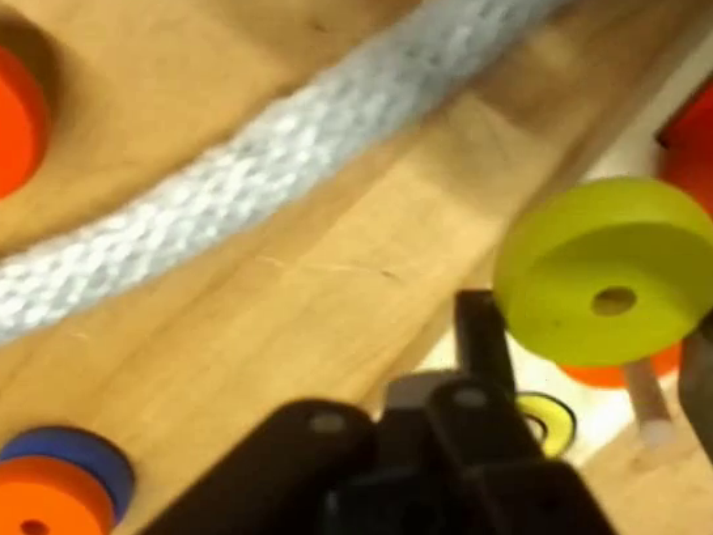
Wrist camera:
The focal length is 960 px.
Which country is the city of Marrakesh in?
Marrakesh is in Morocco.

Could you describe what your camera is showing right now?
I see a wooden surface with a braided strap or cord running diagonally across it and several round, brightly coloured discs around it. Dark gripper parts are in the foreground, close to a disc with a hole in its middle. The picture is a little blurry.

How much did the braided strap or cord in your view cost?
I can't tell from the photo.

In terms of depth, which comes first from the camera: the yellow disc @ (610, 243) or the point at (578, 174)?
the yellow disc @ (610, 243)

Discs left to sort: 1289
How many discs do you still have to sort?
1289 discs.

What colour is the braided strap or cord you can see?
It is a silvery grey.

